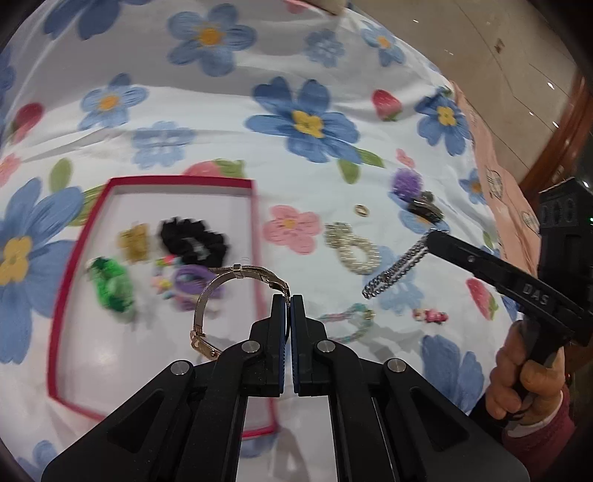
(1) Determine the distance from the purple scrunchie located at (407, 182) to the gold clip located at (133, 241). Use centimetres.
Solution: 50.0 centimetres
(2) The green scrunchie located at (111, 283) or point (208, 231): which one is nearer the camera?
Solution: the green scrunchie located at (111, 283)
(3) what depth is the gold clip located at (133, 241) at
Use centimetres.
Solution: 20.6 centimetres
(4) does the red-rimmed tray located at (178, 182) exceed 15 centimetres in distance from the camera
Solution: yes
